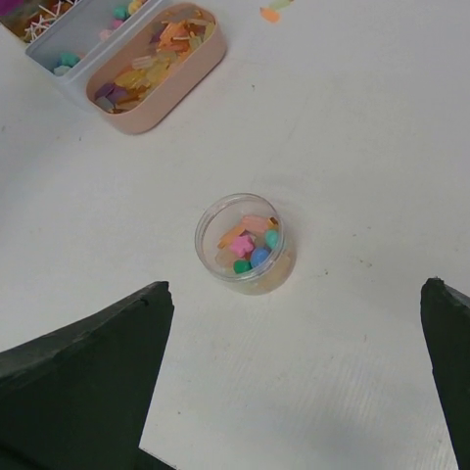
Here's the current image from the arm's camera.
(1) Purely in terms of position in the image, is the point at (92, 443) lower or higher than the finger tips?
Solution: lower
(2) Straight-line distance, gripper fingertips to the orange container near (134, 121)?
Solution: about 43.7 centimeters
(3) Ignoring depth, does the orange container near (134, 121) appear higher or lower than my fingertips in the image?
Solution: higher
